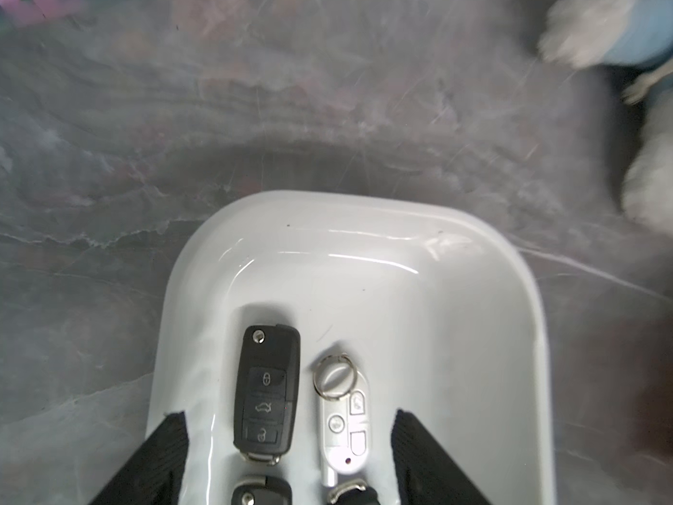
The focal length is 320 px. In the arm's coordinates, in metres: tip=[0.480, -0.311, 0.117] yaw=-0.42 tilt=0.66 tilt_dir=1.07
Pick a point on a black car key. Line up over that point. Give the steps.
Black car key: at (270, 349)
Going straight down, the gripper lands at: (287, 378)
Gap right in the picture ≈ -0.008 m
Gap up in the picture ≈ 0.014 m
Picture right, in the arm's axes = (cos(yaw), sin(yaw)) = (cos(-0.42), sin(-0.42)) = (0.913, -0.408)
Picture up, in the arm's axes = (-sin(yaw), cos(yaw)) = (0.408, 0.913)
Move = gap right * picture right + gap up * picture up = -0.008 * (0.913, -0.408) + 0.014 * (0.408, 0.913) = (-0.002, 0.016) m
Target = tip + move = (0.480, -0.311) + (-0.002, 0.016) = (0.478, -0.295) m
Length of the move = sqrt((-0.002)^2 + 0.016^2) = 0.016 m
Already lined up (within 0.02 m)? 0.016 < 0.02, so yes
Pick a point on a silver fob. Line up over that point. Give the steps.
Silver fob: at (341, 387)
Going straight down, the gripper lands at: (287, 378)
Gap right in the picture ≈ 0.030 m
Gap up in the picture ≈ -0.006 m
Picture right, in the arm's axes = (cos(yaw), sin(yaw)) = (cos(-0.42), sin(-0.42)) = (0.913, -0.408)
Picture up, in the arm's axes = (-sin(yaw), cos(yaw)) = (0.408, 0.913)
Move = gap right * picture right + gap up * picture up = 0.030 * (0.913, -0.408) + (-0.006) * (0.408, 0.913) = (0.025, -0.018) m
Target = tip + move = (0.480, -0.311) + (0.025, -0.018) = (0.505, -0.329) m
Length of the move = sqrt(0.025^2 + (-0.018)^2) = 0.031 m
Already lined up (within 0.02 m)? 0.031 >= 0.02, so no
